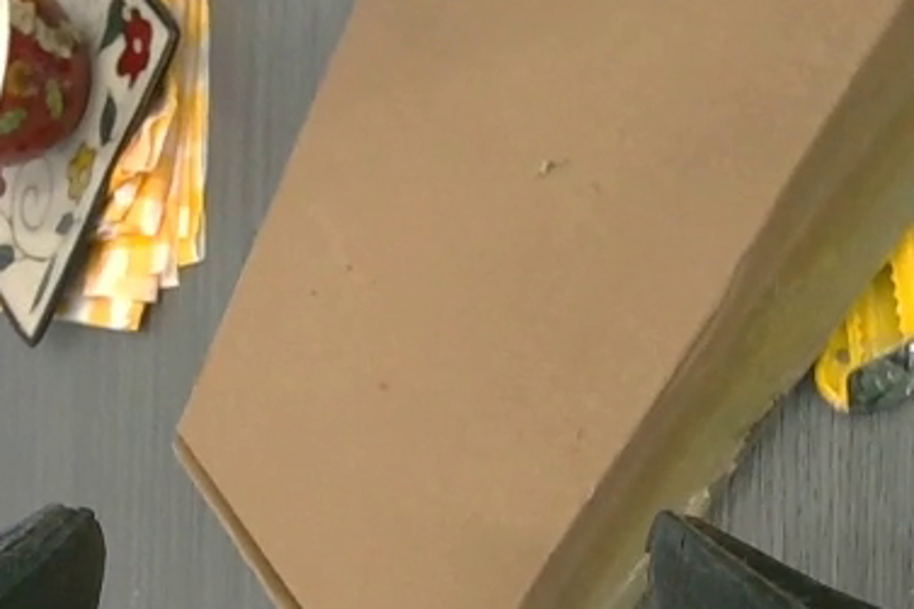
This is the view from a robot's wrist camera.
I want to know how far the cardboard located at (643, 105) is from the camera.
25.5 cm

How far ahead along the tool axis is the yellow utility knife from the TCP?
9.9 cm

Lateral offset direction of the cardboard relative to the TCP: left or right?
right

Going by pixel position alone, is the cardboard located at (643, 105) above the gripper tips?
yes

